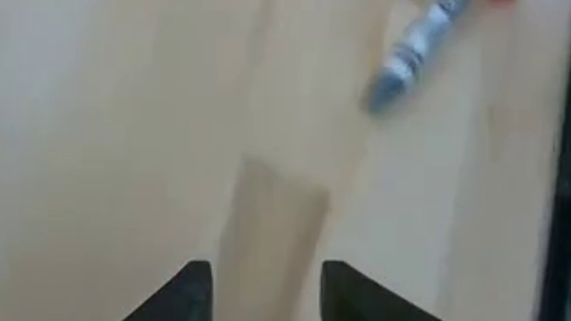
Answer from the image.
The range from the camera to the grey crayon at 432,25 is 187 millimetres.
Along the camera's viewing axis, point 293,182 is 157 millimetres out.
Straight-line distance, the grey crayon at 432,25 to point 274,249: 89 millimetres.
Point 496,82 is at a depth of 214 millimetres.
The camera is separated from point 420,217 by 185 millimetres.
